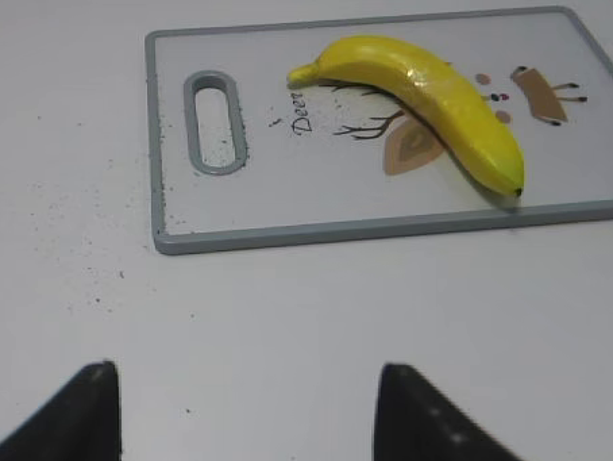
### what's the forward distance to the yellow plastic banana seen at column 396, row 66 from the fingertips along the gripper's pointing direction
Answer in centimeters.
Moving straight along its axis, the tool tip reaches the level of the yellow plastic banana seen at column 396, row 66 after 39.0 cm.

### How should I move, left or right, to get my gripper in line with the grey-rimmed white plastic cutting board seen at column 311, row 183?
The grey-rimmed white plastic cutting board seen at column 311, row 183 lies to the gripper's right.

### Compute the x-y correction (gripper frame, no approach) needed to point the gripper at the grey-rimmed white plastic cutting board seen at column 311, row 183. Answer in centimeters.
To center the grey-rimmed white plastic cutting board seen at column 311, row 183 on the tool axis, the gripper moves 4.7 cm to the right and 5.1 cm down.

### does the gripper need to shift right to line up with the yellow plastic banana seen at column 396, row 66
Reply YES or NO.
YES.

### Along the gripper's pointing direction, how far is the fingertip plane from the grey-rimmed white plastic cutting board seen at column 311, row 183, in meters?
Moving straight along its axis, the tool tip reaches the level of the grey-rimmed white plastic cutting board seen at column 311, row 183 after 0.337 m.

